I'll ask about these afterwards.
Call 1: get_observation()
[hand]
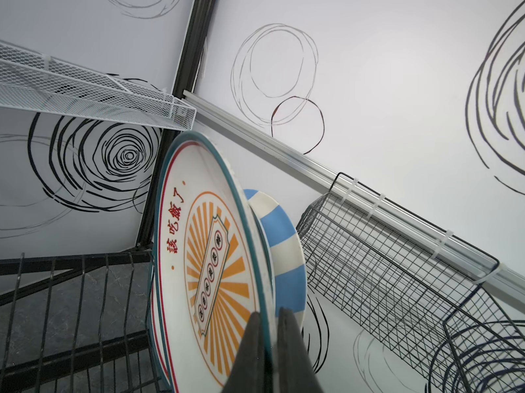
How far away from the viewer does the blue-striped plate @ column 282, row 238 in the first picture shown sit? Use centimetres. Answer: around 22.1 centimeters
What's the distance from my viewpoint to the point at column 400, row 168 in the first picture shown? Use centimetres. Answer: around 38.0 centimeters
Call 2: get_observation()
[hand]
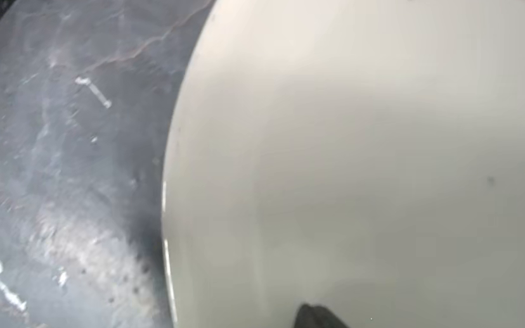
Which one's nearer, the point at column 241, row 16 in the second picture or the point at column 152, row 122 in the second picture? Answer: the point at column 241, row 16 in the second picture
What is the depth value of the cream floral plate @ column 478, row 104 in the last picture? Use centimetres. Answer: around 10.8 centimeters
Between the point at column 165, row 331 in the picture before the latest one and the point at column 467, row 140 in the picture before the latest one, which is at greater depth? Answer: the point at column 467, row 140 in the picture before the latest one
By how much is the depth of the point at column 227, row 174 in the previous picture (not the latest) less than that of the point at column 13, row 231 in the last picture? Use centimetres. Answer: 3.7 centimeters
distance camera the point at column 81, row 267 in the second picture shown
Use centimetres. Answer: around 13.1 centimeters
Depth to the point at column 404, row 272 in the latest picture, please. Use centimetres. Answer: around 11.2 centimeters
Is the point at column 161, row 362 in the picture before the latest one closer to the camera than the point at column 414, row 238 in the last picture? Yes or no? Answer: no
